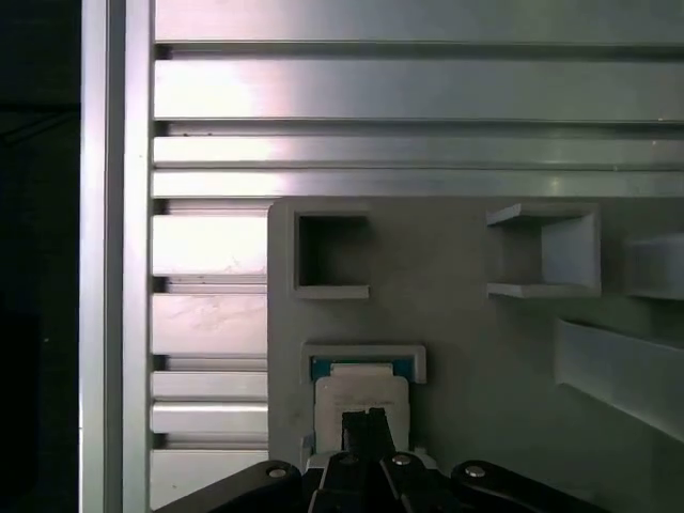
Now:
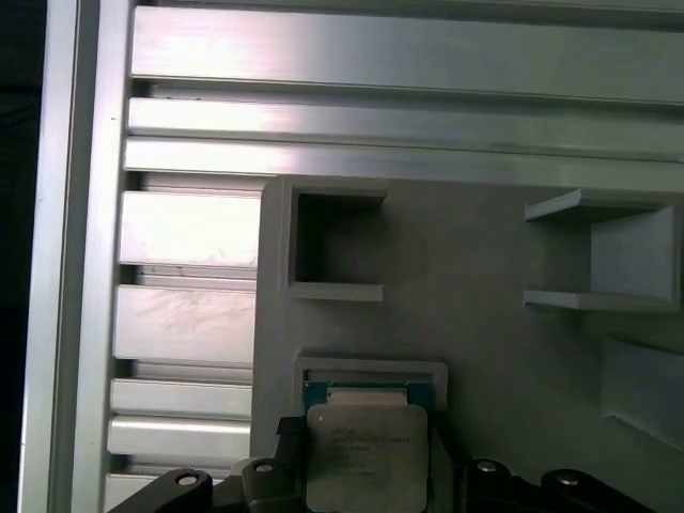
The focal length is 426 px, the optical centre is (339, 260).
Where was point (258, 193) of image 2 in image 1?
[264, 212]
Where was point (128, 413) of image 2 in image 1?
[166, 399]
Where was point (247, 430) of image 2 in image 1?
[264, 409]
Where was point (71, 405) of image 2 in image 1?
[117, 395]
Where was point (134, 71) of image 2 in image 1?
[156, 114]
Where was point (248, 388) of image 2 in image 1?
[264, 374]
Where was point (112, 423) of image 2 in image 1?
[153, 408]
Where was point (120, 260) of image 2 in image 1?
[152, 273]
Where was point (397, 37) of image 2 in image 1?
[374, 77]
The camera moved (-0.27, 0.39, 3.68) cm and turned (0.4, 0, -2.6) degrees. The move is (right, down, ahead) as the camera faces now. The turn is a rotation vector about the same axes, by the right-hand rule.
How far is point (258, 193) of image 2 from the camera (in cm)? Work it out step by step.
In image 1: (264, 212)
Lens distortion: small
Without the rotation = (264, 212) rotated by (-0.4, 0, 2.6) degrees = (266, 212)
Shift in y = 212 - 193 = 19 px
Pixels from centre = 212 - 260 = -48 px
Depth = (focal length * move down - pixels from centre * move ahead) / shift = (426 * 0.39 - (-48) * 3.68) / 19 = (166.14 - (-176.64)) / 19 = 342.78 / 19 = 18.0 cm
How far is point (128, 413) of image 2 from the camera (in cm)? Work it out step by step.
In image 1: (166, 399)
Lens distortion: small
Without the rotation = (166, 399) rotated by (-0.4, 0, 2.6) degrees = (159, 394)
Shift in x = 159 - 128 = 31 px
Pixels from centre = 159 - 339 = -180 px
Depth = (focal length * move right - pixels from centre * move ahead) / shift = (426 * (-0.27) - (-180) * 3.68) / 31 = (-115.02 - (-662.4)) / 31 = 547.38 / 31 = 17.7 cm
